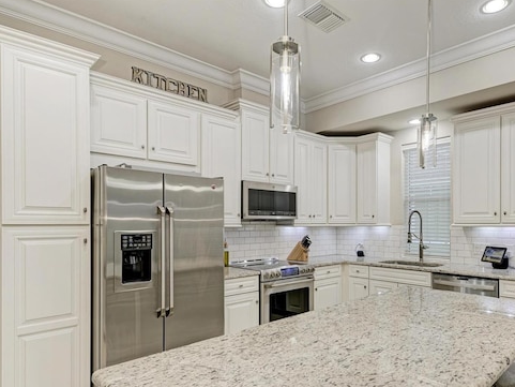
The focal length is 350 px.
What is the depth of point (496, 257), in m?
3.467
